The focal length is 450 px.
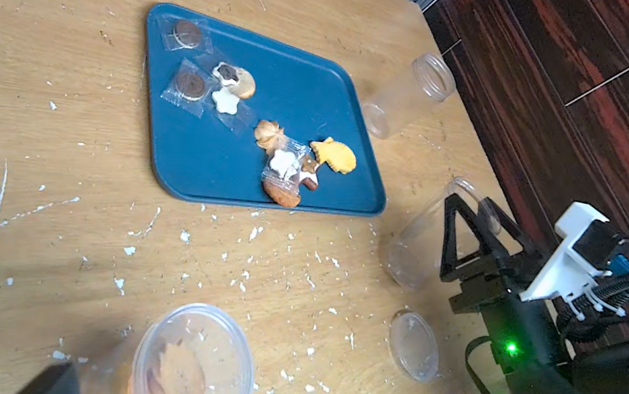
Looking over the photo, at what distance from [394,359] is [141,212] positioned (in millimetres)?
301

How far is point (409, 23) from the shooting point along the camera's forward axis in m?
0.883

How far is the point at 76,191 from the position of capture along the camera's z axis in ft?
1.143

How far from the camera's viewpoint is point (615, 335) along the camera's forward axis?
0.444m

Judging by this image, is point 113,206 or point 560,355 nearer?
point 113,206

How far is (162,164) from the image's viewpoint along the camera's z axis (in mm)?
406

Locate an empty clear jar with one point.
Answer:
(429, 234)

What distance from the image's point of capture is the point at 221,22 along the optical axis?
1.676 ft

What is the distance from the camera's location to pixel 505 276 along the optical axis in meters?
0.413

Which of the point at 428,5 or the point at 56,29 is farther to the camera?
the point at 428,5

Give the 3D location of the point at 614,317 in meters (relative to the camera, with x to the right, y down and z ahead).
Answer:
(0.244, 0.088, 0.401)

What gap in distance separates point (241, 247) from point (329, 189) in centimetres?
14.8

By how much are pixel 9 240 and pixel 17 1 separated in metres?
0.207

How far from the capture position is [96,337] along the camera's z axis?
326 millimetres

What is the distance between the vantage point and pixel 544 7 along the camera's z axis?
81.1 cm

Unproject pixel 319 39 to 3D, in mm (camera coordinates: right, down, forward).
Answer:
(8, -223, 656)

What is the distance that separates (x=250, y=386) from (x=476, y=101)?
793 millimetres

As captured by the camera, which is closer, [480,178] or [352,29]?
[352,29]
